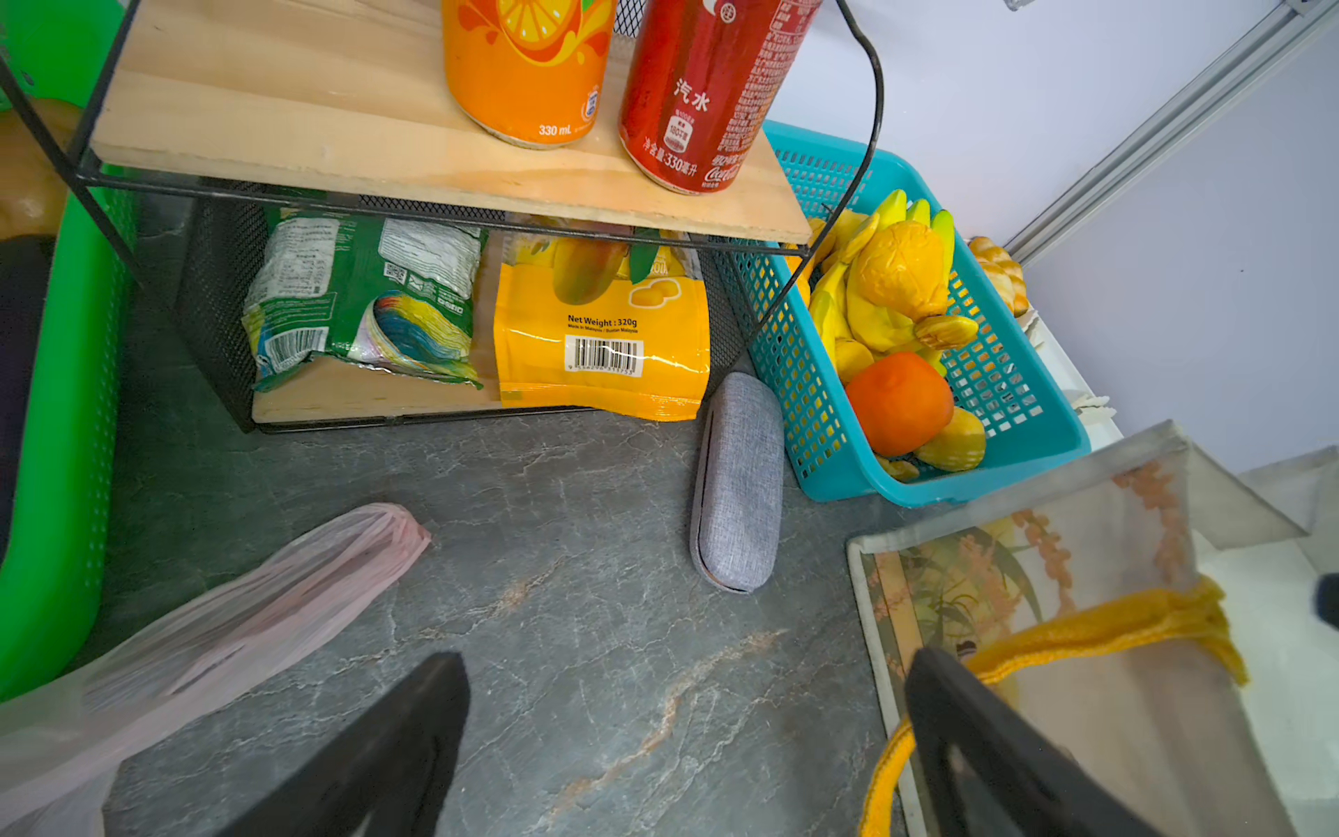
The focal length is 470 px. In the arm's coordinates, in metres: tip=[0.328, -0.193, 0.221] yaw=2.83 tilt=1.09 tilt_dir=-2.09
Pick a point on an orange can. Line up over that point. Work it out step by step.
Orange can: at (527, 50)
Spot straight below the gripper: (531, 724)
Gap right in the image: about -0.061 m
Gap up in the image: about 0.192 m
Image right, in the arm's axes = (cos(yaw), sin(yaw)) = (cos(2.83), sin(2.83)) = (-0.952, 0.307)
Image up, in the arm's axes = (-sin(yaw), cos(yaw)) = (-0.307, -0.952)
Move = gap right * image right + gap up * image up = -0.061 * (-0.952, 0.307) + 0.192 * (-0.307, -0.952) = (-0.001, -0.202) m
Goal = tip + move = (0.328, -0.193) + (-0.001, -0.202) = (0.327, -0.395) m
Length of the move = sqrt((-0.001)^2 + (-0.202)^2) = 0.202 m
Lined up before the move (within 0.02 m)? 0.202 >= 0.02, so no
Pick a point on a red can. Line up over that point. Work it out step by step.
Red can: at (713, 59)
Spot straight below the gripper: (531, 724)
Gap right in the image: about 0.008 m
Gap up in the image: about 0.201 m
Image right, in the arm's axes = (cos(yaw), sin(yaw)) = (cos(2.83), sin(2.83)) = (-0.952, 0.307)
Image up, in the arm's axes = (-sin(yaw), cos(yaw)) = (-0.307, -0.952)
Move = gap right * image right + gap up * image up = 0.008 * (-0.952, 0.307) + 0.201 * (-0.307, -0.952) = (-0.069, -0.189) m
Goal = tip + move = (0.328, -0.193) + (-0.069, -0.189) = (0.259, -0.382) m
Length of the move = sqrt((-0.069)^2 + (-0.189)^2) = 0.201 m
Lined up before the move (within 0.02 m)? 0.201 >= 0.02, so no
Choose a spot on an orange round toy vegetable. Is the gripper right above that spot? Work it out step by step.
Orange round toy vegetable: at (899, 393)
Spot straight below the gripper: (531, 724)
Gap right in the image: about 0.221 m
Gap up in the image: about 0.190 m
Image right, in the arm's axes = (cos(yaw), sin(yaw)) = (cos(2.83), sin(2.83)) = (-0.952, 0.307)
Image up, in the arm's axes = (-sin(yaw), cos(yaw)) = (-0.307, -0.952)
Move = gap right * image right + gap up * image up = 0.221 * (-0.952, 0.307) + 0.190 * (-0.307, -0.952) = (-0.269, -0.113) m
Goal = tip + move = (0.328, -0.193) + (-0.269, -0.113) = (0.059, -0.306) m
Length of the move = sqrt((-0.269)^2 + (-0.113)^2) = 0.292 m
Lined up (within 0.02 m)? 0.292 >= 0.02, so no
